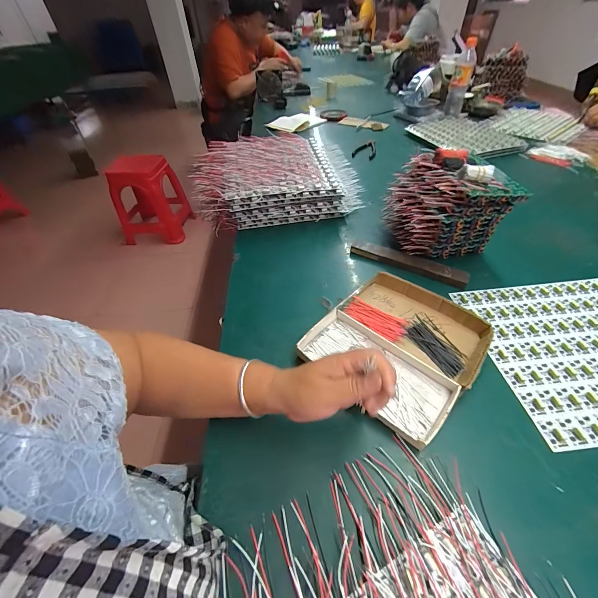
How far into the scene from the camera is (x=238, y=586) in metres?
0.245

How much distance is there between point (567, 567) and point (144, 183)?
6.467 ft

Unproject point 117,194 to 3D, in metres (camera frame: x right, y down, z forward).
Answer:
(-1.083, -0.622, 1.719)

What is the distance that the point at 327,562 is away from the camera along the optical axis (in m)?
0.250

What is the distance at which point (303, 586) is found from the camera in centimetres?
23.9

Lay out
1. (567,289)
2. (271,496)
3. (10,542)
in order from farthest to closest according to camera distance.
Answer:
(567,289)
(271,496)
(10,542)

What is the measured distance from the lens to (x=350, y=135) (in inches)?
42.02

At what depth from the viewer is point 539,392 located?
35.0 cm

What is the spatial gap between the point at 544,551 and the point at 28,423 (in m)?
0.402

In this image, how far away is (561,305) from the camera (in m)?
0.439

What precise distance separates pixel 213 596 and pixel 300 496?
103mm

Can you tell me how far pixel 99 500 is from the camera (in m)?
0.165

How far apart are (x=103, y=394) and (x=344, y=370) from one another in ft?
0.615

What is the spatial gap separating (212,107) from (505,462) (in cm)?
249.3

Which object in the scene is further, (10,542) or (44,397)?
(44,397)

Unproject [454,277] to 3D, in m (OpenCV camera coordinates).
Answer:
(0.259, -0.036, 0.480)

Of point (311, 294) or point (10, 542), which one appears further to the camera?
point (311, 294)

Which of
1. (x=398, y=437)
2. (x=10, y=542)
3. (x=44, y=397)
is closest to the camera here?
(x=10, y=542)

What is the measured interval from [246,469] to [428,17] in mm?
2860

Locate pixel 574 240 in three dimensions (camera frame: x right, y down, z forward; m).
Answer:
(0.541, -0.114, 0.565)

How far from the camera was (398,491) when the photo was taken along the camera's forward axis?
288 mm

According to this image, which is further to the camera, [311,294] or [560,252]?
[560,252]

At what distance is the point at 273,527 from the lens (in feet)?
0.891
